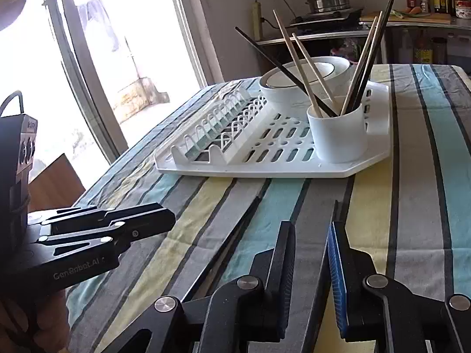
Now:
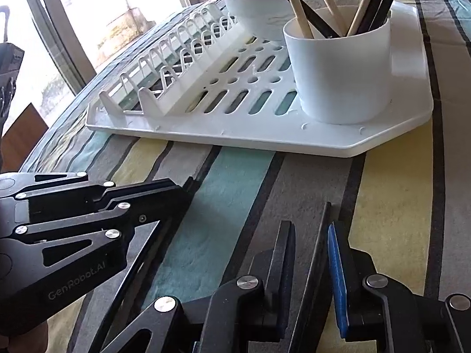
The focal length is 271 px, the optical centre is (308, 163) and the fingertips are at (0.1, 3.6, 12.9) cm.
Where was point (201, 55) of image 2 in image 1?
[246, 126]
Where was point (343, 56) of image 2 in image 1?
[339, 127]
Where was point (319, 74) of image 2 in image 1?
[327, 137]
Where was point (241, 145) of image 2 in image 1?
[283, 176]
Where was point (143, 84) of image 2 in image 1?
[201, 143]
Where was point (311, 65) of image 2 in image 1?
[322, 132]
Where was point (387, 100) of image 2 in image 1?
[366, 148]
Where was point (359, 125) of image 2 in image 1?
[349, 162]
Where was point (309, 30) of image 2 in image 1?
[320, 113]
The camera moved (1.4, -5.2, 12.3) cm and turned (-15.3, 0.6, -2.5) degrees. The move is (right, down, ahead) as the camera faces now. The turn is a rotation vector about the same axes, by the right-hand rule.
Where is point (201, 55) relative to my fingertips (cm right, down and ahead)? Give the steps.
Same point in image 1: (246, 126)
Lens distortion: too large to triangulate
Depth by eye ≈ 23.1 cm
Right of the camera ≈ -10.3 cm
Down from the camera ≈ -10.4 cm
From the fingertips = (right, down, depth) - fingertips = (-10.3, -10.4, 23.1) - (0.1, 3.6, 12.9) = (-10.4, -14.0, 10.2) cm
If I closed now, would that point be between the fingertips? no
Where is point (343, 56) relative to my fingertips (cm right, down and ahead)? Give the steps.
Same point in image 1: (339, 127)
Lens distortion: small
Without the rotation = (339, 127) rotated by (15.3, -0.6, 2.5) degrees = (342, 50)
Disparity in y = 50 - 56 = -6 px, too small to triangulate
Depth by eye ≈ 12.3 cm
Right of the camera ≈ 1.7 cm
Down from the camera ≈ -5.2 cm
From the fingertips = (right, down, depth) - fingertips = (1.7, -5.2, 12.3) - (0.1, 3.6, 12.9) = (1.6, -8.8, -0.6) cm
If I closed now, would that point be between the fingertips? no
